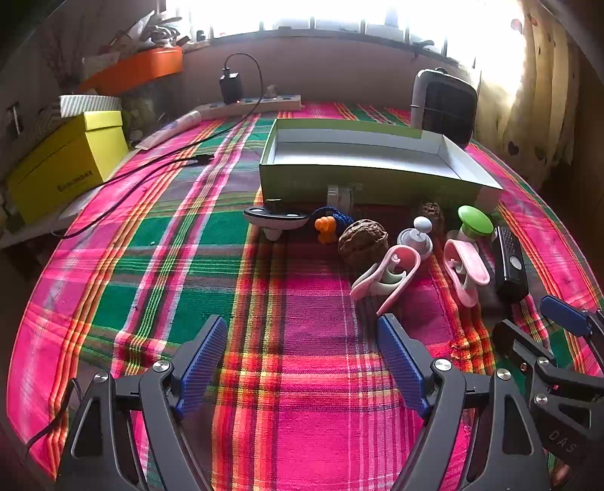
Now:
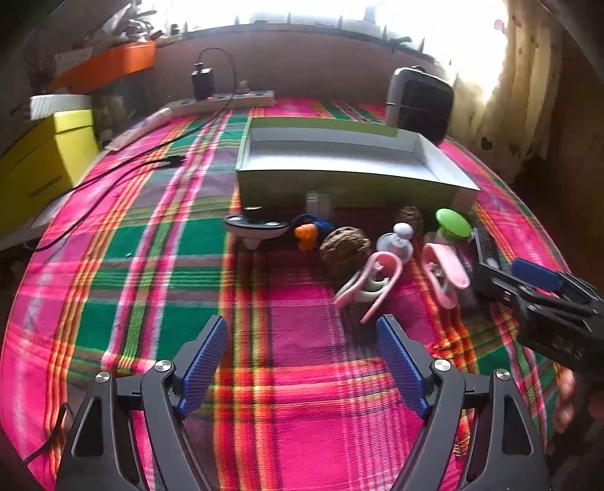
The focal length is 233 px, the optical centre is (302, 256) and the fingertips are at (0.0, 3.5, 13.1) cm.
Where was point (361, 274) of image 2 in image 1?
[378, 266]
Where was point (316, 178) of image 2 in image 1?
[338, 174]
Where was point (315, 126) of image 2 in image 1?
[340, 127]
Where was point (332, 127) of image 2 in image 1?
[356, 128]
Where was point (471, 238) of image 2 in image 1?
[494, 236]
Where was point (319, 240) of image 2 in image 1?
[339, 232]
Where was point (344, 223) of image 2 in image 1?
[364, 217]
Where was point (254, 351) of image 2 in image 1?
[265, 337]
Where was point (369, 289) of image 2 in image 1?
[386, 282]
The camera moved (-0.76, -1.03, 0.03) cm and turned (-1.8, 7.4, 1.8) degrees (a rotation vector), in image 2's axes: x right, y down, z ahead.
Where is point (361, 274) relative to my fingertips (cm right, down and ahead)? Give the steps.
Same point in image 1: (378, 266)
Lens distortion: small
With the camera's turn undone = (378, 266) rotated by (1.8, -7.4, -1.8) degrees = (346, 257)
Parallax in y = 257 - 274 = -17 px
Pixels from centre = 257 - 256 = 1 px
Depth = (focal length * move down - pixels from centre * move ahead) / parallax = (233 * (-1.03) - 1 * 0.03) / (-17) = (-239.99 - 0.03) / (-17) = -240.02 / (-17) = 14.1 cm
Right of the camera = (x - centre x) * depth / focal length = (361 - 302) * 14.1 / 233 = 3.6 cm
Down from the camera = (y - centre y) * depth / focal length = (274 - 256) * 14.1 / 233 = 1.1 cm
Offset = (right, down, depth) - fingertips = (3.6, 1.1, 14.1) - (0.0, 3.5, 13.1) = (3.6, -2.4, 1.0) cm
Would the fingertips close on that exact spot? no
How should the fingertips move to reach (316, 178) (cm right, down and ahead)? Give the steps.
Same point in image 1: (338, 174)
Lens distortion: too large to triangulate
Estimated depth: about 16.9 cm
Right of the camera: about 1.1 cm
Down from the camera: about -5.9 cm
Offset = (right, down, depth) - fingertips = (1.1, -5.9, 16.9) - (0.0, 3.5, 13.1) = (1.1, -9.4, 3.8) cm
Would the fingertips close on that exact spot? no
